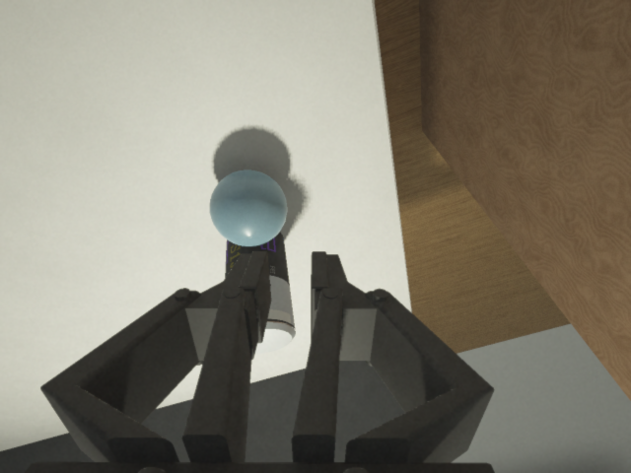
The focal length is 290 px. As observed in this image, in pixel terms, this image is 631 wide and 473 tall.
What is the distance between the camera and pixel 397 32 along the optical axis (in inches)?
35.58

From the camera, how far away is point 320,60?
0.667 ft

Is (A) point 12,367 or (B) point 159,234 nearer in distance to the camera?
(B) point 159,234

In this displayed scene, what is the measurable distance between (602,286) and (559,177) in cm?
21.4

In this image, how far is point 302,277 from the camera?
416mm

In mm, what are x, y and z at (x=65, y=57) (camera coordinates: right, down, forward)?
(-156, -111, 178)

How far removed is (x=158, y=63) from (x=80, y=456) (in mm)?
1105

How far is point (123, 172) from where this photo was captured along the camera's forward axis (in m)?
0.244

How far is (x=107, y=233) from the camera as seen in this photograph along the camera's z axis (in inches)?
11.49

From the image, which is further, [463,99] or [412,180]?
[412,180]

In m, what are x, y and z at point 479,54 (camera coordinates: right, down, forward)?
(0.376, -0.417, 0.655)

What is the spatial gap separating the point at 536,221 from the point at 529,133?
20.0 cm

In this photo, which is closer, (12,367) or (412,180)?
(12,367)

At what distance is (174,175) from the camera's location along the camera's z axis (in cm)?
25.4

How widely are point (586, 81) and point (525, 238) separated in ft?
1.289

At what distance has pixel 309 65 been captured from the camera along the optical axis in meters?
0.204

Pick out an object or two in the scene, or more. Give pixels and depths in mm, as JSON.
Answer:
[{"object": "ball", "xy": [247, 208], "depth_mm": 221}]

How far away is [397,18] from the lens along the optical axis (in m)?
0.875
